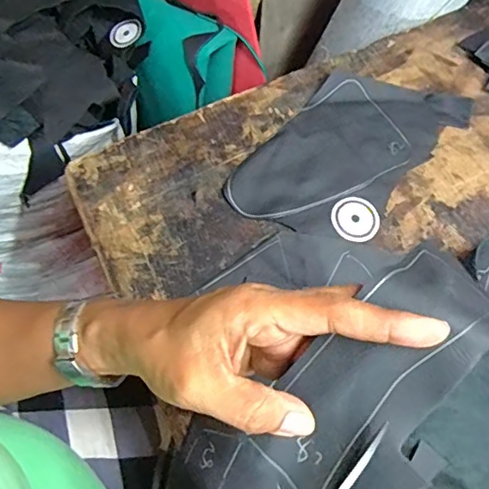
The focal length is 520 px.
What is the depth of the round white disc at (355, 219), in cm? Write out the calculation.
Edges: (330, 219), (380, 219)
Actual size ≈ 4.2 cm
Size in pixels = 380 - 330 = 50 px
Distance = focal length * actual size / size in pixels = 520 * 4.2 / 50 = 43.7 cm
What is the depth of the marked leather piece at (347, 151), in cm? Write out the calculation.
Edges: (225, 197), (471, 100)
Actual size ≈ 23.4 cm
Size in pixels = sqrt((471 - 225)^2 + (197 - 100)^2) = 264 px
Distance = focal length * actual size / size in pixels = 520 * 23.4 / 264 = 46.1 cm
